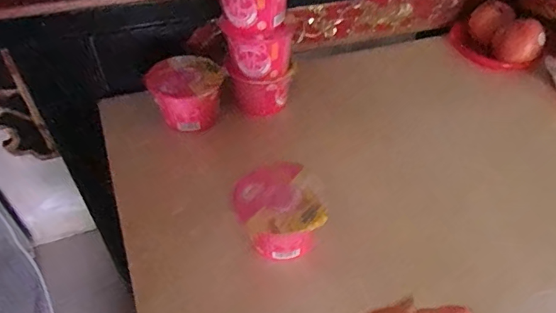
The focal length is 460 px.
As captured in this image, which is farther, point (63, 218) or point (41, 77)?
point (63, 218)

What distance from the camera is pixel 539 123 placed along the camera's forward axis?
797mm

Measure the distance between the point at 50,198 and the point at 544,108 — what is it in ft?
4.533

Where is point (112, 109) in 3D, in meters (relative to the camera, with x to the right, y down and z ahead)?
(-0.243, -0.069, 0.730)

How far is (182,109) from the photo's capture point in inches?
24.40

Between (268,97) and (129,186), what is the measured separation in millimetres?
310

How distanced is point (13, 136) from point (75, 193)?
0.817m

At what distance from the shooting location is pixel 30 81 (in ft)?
2.213

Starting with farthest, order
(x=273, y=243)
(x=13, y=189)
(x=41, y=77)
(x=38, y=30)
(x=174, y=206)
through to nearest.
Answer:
(x=13, y=189)
(x=174, y=206)
(x=41, y=77)
(x=38, y=30)
(x=273, y=243)

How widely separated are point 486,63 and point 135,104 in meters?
0.604

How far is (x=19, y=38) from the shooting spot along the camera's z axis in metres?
0.612

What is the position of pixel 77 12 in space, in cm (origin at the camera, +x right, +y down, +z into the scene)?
(-23.7, -17.2, 59.6)

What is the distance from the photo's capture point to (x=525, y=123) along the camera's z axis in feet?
2.654

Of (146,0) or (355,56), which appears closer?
(146,0)

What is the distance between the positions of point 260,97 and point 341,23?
233mm

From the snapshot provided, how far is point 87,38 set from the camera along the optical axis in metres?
0.642

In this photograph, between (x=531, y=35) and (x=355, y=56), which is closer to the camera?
(x=531, y=35)

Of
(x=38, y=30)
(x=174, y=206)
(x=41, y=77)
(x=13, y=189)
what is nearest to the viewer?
(x=38, y=30)

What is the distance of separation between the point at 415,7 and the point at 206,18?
37.2 centimetres

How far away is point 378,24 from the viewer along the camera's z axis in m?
0.806

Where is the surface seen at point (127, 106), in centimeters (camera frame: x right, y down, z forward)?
(-22.4, -7.4, 73.7)

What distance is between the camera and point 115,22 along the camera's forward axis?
0.632 metres

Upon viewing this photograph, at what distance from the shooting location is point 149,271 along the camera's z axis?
0.864m
